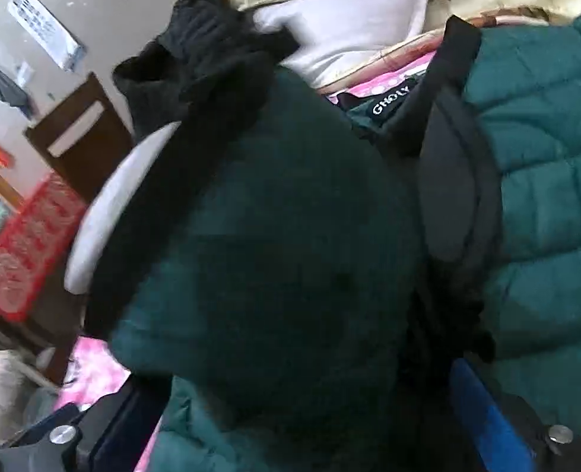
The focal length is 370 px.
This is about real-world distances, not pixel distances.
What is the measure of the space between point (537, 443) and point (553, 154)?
17.8 cm

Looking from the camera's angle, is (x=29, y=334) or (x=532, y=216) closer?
(x=532, y=216)

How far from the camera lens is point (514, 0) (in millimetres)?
513

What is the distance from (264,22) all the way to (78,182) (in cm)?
80.0

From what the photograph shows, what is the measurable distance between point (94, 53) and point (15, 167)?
1205 mm

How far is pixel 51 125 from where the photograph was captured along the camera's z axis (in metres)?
0.972

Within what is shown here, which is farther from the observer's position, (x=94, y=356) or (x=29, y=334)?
(x=29, y=334)

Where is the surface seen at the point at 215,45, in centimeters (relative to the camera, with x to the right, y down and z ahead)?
(-16.3, -41.0, 70.1)

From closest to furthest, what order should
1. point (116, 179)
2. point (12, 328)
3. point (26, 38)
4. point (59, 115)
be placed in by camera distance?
point (116, 179) → point (59, 115) → point (26, 38) → point (12, 328)

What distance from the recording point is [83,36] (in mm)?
1184

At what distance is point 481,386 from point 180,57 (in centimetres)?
84.0

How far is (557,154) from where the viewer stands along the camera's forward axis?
0.553 feet

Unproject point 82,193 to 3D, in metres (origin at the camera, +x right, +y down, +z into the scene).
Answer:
(-0.704, -0.150, 1.092)

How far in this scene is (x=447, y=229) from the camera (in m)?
0.193

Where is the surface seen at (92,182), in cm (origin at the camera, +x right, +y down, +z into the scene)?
(-68.9, -19.3, 113.9)

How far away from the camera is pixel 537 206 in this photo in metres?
0.168

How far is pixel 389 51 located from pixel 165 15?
106.5 cm

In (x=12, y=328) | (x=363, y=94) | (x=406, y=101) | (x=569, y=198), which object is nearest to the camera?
(x=569, y=198)

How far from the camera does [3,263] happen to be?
1.258 m

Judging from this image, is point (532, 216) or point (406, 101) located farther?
point (406, 101)

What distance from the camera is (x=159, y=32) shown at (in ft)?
3.755

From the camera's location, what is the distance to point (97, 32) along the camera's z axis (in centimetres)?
116.8

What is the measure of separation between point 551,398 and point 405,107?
210 millimetres
